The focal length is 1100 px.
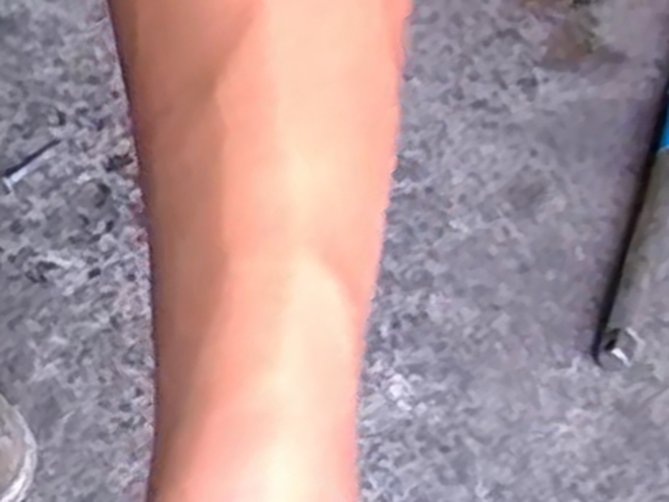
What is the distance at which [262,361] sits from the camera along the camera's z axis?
202 millimetres

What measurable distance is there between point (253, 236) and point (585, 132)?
492 millimetres

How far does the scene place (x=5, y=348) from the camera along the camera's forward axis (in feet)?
1.636

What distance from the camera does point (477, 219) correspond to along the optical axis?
23.90 inches

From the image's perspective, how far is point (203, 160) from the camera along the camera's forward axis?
228mm

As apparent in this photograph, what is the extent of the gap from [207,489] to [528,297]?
39.6cm

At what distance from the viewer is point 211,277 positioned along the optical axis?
217 mm

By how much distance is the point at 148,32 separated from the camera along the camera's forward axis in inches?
9.65

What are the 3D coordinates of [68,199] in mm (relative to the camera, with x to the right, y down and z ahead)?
(-143, -28, 579)

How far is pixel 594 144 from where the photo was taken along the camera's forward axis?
26.30 inches

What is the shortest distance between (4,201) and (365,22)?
38.0 cm

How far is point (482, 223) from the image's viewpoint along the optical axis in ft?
1.989

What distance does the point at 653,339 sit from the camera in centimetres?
55.5

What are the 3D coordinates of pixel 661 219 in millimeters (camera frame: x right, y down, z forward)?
(166, -14, 607)

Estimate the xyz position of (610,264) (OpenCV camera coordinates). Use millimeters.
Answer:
(138, 8, 591)
